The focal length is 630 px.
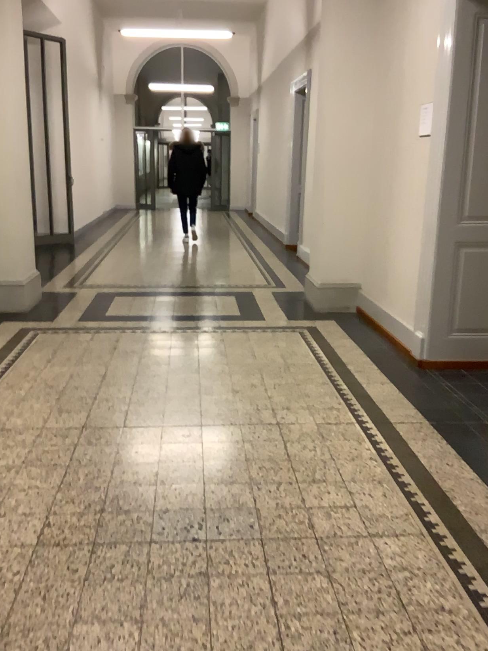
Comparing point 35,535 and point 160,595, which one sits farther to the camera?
point 35,535

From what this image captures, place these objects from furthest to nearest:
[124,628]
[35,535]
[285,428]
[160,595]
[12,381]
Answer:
[12,381] → [285,428] → [35,535] → [160,595] → [124,628]

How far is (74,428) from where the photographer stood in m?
3.17

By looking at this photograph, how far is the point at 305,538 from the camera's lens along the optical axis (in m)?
2.33

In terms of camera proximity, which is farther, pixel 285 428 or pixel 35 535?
pixel 285 428

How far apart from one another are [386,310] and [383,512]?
2.64m

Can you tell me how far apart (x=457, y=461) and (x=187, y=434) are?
1.27 m

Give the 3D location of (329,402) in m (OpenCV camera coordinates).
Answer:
(0.49, 0.43, 3.62)

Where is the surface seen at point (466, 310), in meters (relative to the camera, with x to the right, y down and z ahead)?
(1.49, -0.10, 4.24)

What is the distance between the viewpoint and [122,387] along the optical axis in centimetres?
377

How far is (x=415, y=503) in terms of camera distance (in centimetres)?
257

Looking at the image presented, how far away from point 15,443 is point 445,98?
3.16m

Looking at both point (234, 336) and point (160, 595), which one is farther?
point (234, 336)

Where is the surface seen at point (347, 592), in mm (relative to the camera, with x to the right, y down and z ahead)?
(328, 844, 2050)

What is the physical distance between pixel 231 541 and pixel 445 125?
2883 millimetres

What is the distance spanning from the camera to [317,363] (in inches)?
168

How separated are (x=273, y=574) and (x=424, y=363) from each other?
8.11 ft

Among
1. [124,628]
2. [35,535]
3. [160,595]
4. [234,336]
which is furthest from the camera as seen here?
[234,336]

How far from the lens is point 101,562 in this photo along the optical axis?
7.11ft

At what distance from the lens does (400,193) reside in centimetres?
472

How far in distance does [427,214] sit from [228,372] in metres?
1.64

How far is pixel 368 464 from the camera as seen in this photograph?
2.89 meters

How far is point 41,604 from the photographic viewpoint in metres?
1.97
